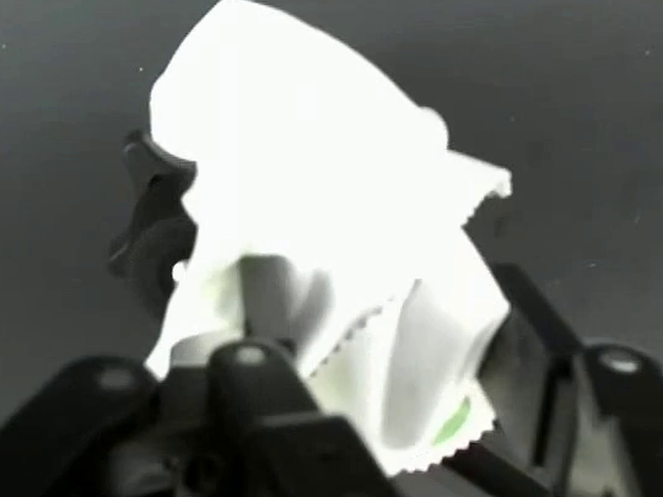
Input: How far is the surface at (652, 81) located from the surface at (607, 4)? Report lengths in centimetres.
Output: approximately 4.3 cm
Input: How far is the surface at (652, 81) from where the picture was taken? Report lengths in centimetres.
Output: approximately 42.7 cm
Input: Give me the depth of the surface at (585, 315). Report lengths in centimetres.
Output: approximately 47.0 cm
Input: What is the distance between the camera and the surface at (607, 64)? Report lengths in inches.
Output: approximately 16.5 in
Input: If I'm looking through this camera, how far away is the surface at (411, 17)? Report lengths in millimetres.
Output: approximately 398 mm
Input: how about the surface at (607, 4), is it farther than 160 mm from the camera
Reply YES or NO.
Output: YES
